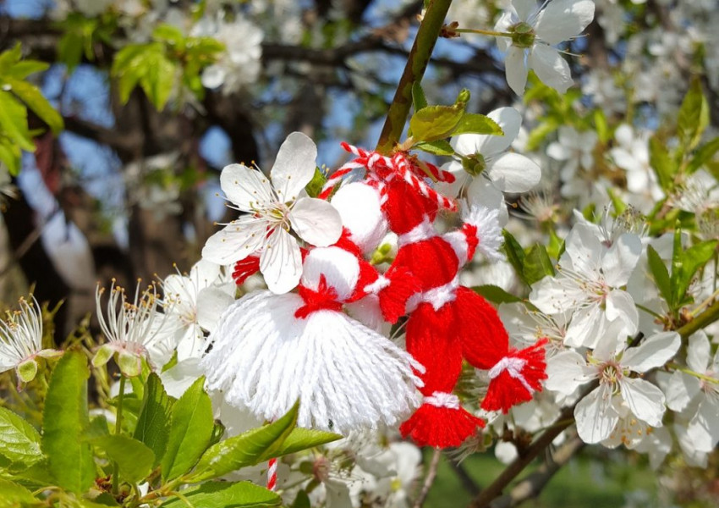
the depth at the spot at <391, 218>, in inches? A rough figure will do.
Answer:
9
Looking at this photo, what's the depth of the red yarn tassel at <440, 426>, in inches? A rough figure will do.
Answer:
8
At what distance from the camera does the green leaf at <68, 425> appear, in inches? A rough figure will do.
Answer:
7
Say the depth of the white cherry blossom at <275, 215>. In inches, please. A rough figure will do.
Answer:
8
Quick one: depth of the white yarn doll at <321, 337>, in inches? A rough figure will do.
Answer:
8
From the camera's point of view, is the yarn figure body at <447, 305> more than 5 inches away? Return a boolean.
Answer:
True
